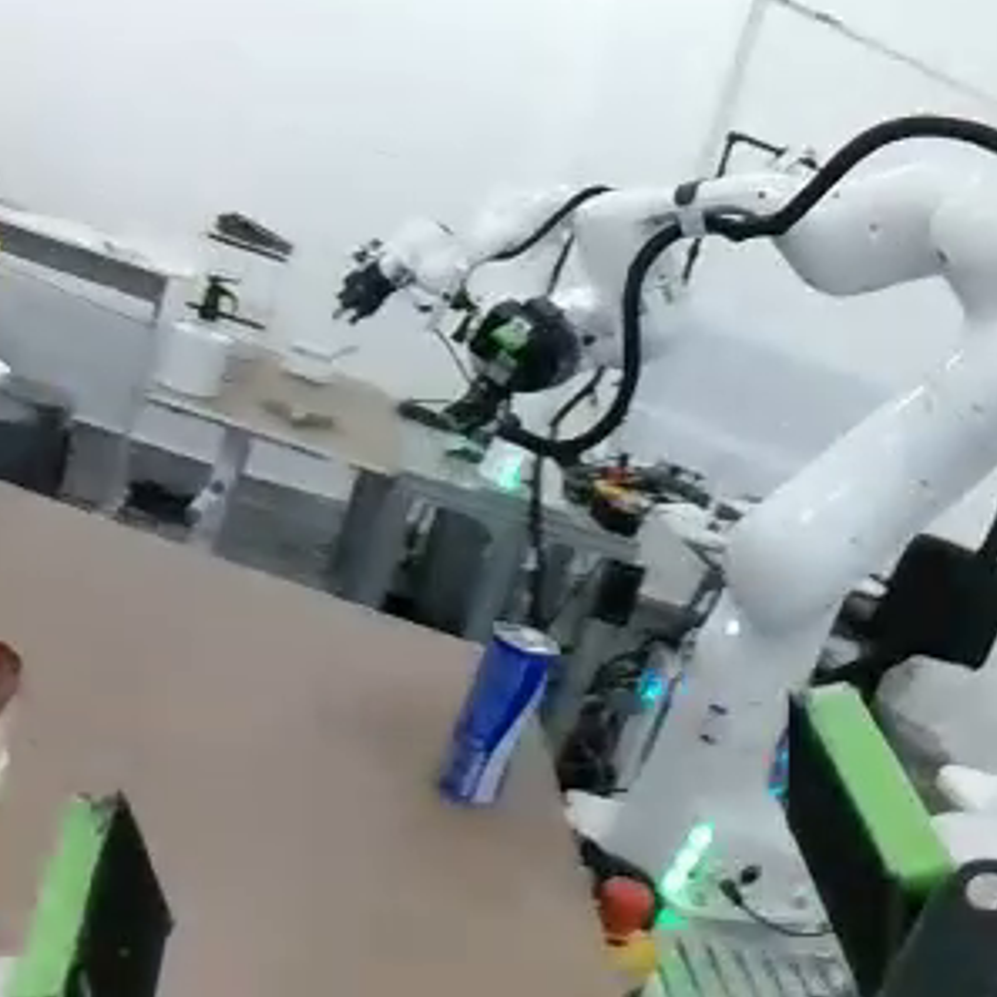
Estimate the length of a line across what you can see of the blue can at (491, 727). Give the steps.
Actual size ≈ 14.0 cm
Opposite edges: (461, 803), (532, 629)
Size in the image = √((532 - 461)² + (803 - 629)²) = 188 px
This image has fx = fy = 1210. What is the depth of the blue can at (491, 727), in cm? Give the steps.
Depth = focal length × actual size / size in the image = 1210 × 14.0 / 188 = 90.1 cm
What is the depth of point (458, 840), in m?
0.798
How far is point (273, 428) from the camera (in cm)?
266.3
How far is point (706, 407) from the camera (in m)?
2.844
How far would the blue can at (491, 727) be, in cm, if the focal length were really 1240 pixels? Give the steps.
Depth = focal length × actual size / size in the image = 1240 × 14.0 / 188 = 92.3 cm
